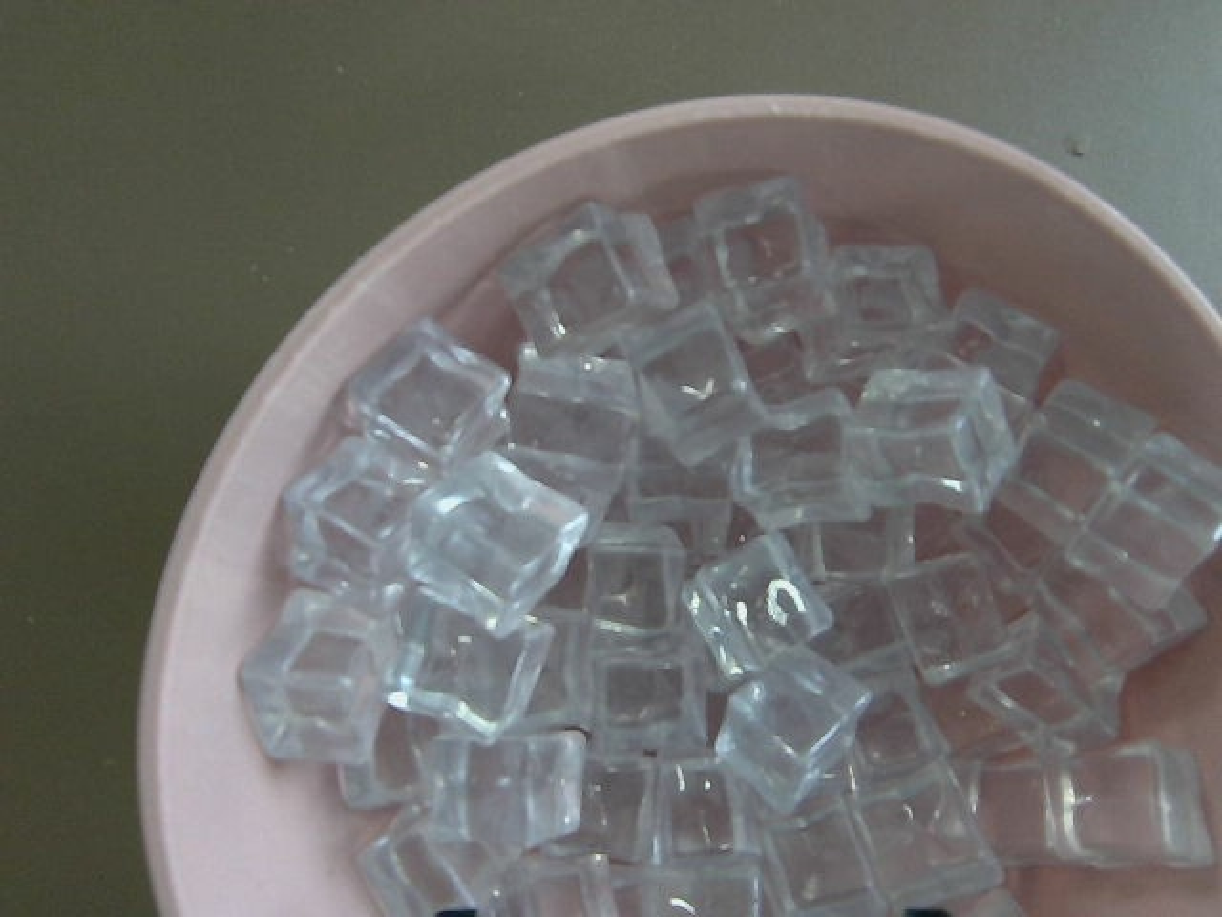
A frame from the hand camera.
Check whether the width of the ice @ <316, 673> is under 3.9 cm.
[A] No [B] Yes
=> B
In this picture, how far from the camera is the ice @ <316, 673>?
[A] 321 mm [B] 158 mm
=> B
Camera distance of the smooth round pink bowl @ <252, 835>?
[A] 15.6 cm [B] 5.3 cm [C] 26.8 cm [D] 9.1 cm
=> A
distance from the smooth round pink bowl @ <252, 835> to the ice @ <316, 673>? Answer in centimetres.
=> 3.0 cm
